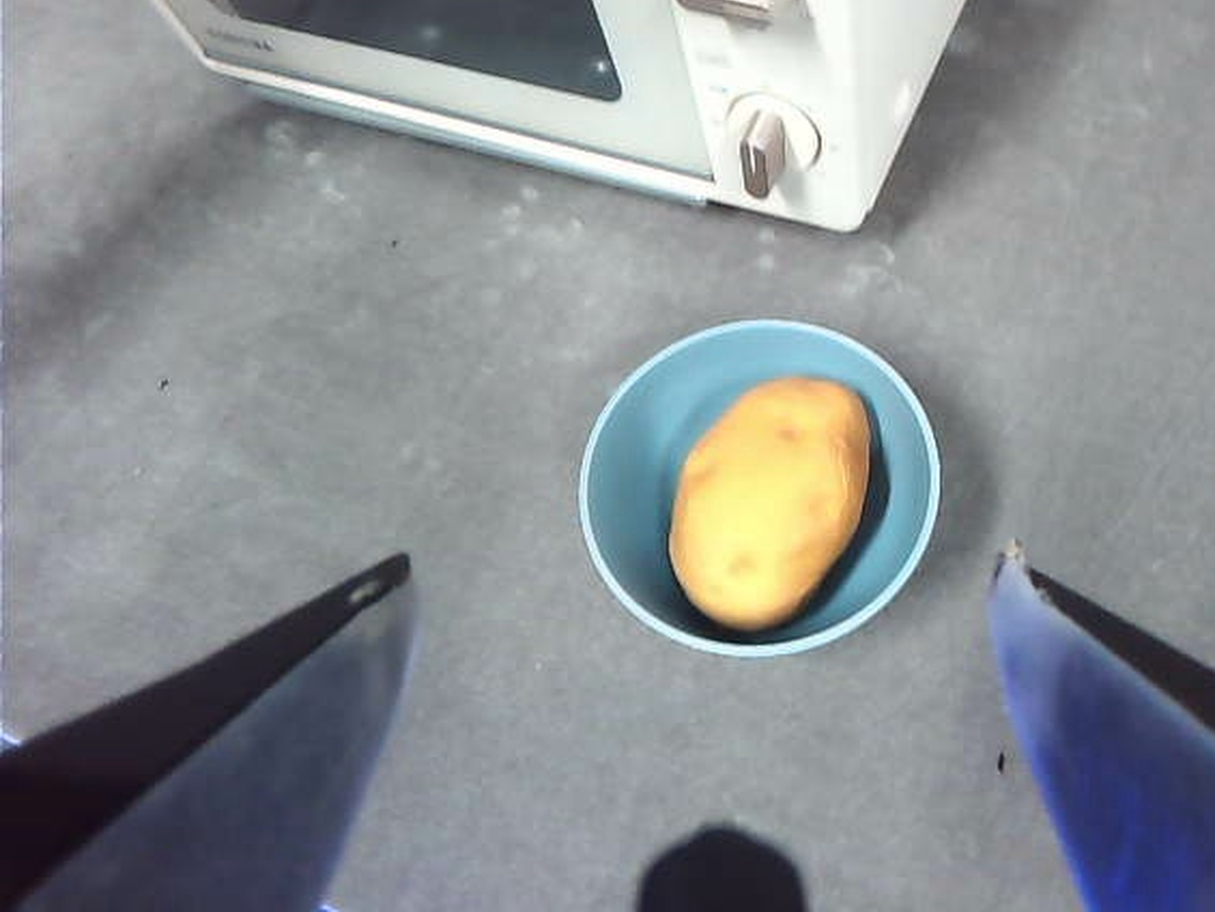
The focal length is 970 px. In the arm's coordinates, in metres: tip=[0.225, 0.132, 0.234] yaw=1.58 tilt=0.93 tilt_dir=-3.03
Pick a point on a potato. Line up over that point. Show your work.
Potato: at (777, 476)
Where the gripper would land: (786, 822)
Offset right in the image ≈ 0.004 m
Offset up in the image ≈ 0.097 m
Image right, in the arm's axes = (cos(yaw), sin(yaw)) = (cos(1.58), sin(1.58)) = (-0.009, 1.000)
Image up, in the arm's axes = (-sin(yaw), cos(yaw)) = (-1.000, -0.009)
Move = offset right × image right + offset up × image up = 0.004 × (-0.009, 1.000) + 0.097 × (-1.000, -0.009) = (-0.097, 0.003) m
Target = tip + move = (0.225, 0.132) + (-0.097, 0.003) = (0.128, 0.135) m
Length of the move = √((-0.097)² + 0.003²) = 0.097 m
Lined up before the move (within 0.02 m)? 0.097 ≥ 0.02, so no
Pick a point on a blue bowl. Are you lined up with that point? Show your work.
Blue bowl: at (672, 401)
Where the gripper would land: (786, 822)
Offset right in the image ≈ -0.036 m
Offset up in the image ≈ 0.139 m
Image right, in the arm's axes = (cos(yaw), sin(yaw)) = (cos(1.58), sin(1.58)) = (-0.009, 1.000)
Image up, in the arm's axes = (-sin(yaw), cos(yaw)) = (-1.000, -0.009)
Move = offset right × image right + offset up × image up = -0.036 × (-0.009, 1.000) + 0.139 × (-1.000, -0.009) = (-0.139, -0.037) m
Target = tip + move = (0.225, 0.132) + (-0.139, -0.037) = (0.086, 0.095) m
Length of the move = √((-0.139)² + (-0.037)²) = 0.144 m
Lined up (within 0.02 m)? 0.144 ≥ 0.02, so no
